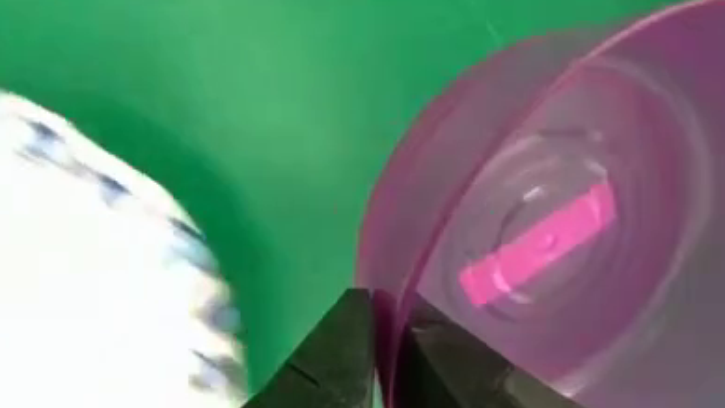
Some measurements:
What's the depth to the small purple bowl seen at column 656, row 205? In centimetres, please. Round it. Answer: 15 cm
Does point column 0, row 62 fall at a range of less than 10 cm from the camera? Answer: no
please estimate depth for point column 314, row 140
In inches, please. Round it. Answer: 9 in
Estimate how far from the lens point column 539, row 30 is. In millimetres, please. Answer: 207 mm
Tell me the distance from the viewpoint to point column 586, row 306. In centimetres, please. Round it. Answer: 16 cm
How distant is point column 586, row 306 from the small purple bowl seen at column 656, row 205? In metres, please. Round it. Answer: 0.03 m
